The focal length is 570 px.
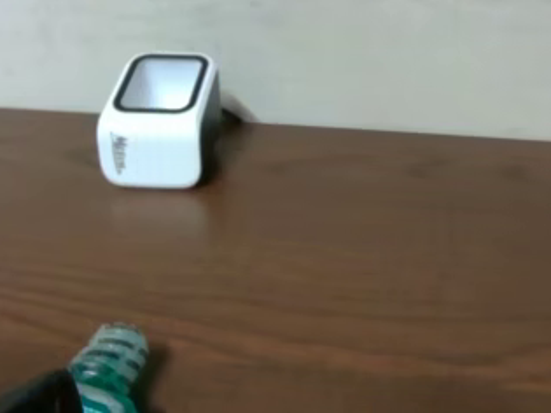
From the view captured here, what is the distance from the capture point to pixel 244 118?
2.036ft

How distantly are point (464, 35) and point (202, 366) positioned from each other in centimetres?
38.4

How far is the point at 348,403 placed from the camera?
29.9 centimetres

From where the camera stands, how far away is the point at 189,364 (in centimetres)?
33.1

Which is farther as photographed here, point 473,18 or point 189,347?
point 473,18

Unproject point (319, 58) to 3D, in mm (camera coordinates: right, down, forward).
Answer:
(45, -147, 565)

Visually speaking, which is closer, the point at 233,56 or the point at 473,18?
the point at 473,18

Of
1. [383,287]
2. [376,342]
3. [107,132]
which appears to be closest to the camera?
[376,342]

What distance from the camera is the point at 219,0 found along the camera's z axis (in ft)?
1.849

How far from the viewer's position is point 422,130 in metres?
0.577

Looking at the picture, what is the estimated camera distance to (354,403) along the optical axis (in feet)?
0.979

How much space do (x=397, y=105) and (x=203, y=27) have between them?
209 millimetres

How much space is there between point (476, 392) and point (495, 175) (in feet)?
0.855

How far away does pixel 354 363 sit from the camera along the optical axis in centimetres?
32.3

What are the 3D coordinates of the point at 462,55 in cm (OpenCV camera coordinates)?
(18.0, -14.6, 52.7)

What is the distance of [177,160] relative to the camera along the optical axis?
0.482m

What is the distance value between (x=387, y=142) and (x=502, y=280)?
0.231m

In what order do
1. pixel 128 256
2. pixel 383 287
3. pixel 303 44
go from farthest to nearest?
pixel 303 44 > pixel 128 256 > pixel 383 287

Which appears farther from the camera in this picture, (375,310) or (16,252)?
(16,252)

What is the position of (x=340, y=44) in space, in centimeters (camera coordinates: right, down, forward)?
(6.5, -15.8, 55.4)

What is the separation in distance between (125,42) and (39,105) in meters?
0.138

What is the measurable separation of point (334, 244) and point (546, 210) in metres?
0.184

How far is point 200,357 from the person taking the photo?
0.335 meters
